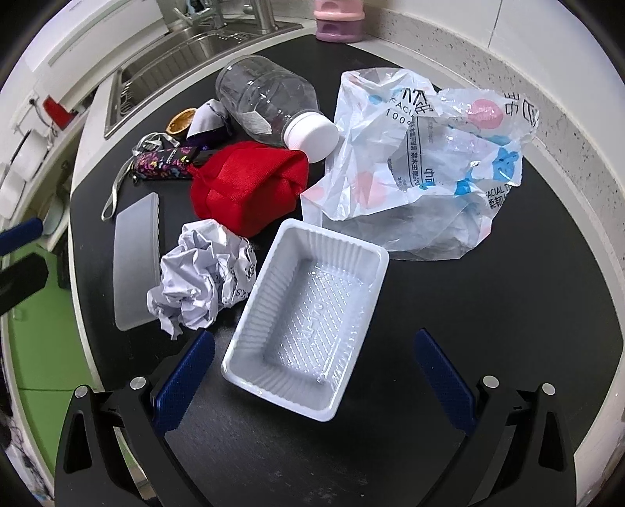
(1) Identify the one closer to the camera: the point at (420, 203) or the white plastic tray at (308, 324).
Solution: The point at (420, 203).
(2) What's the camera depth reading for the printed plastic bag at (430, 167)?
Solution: 4.5 inches.
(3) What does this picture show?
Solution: It shows an assortment of household items and packaging on a black surface near a sink, seen from a camera by a gripper.
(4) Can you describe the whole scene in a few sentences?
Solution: A black work surface holds a white plastic tray, a crumpled printed plastic bag, crumpled paper, a red cloth item and a clear bottle with a white cap. A metal sink is in the background, and dark gripper fingers with blue pads reach in from the edges.
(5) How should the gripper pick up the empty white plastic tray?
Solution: Grip it gently by its sides or rim, since the thin plastic can bend.
